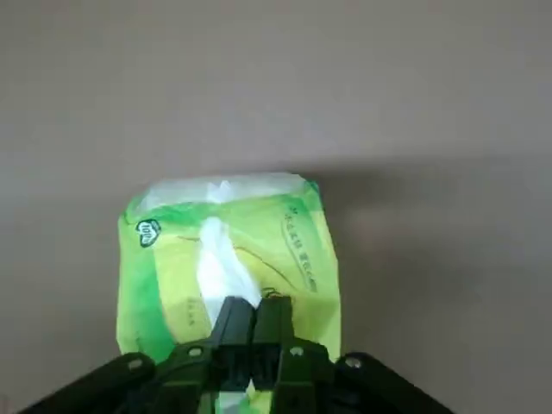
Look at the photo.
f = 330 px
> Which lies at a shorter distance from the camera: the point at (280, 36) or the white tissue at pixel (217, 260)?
the white tissue at pixel (217, 260)
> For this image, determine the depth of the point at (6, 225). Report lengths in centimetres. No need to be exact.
23 cm
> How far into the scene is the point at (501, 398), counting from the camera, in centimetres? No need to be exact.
21 cm
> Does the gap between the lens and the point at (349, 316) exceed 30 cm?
no
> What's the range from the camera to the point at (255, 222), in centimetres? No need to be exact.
16 cm
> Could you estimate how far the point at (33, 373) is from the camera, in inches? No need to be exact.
10 in
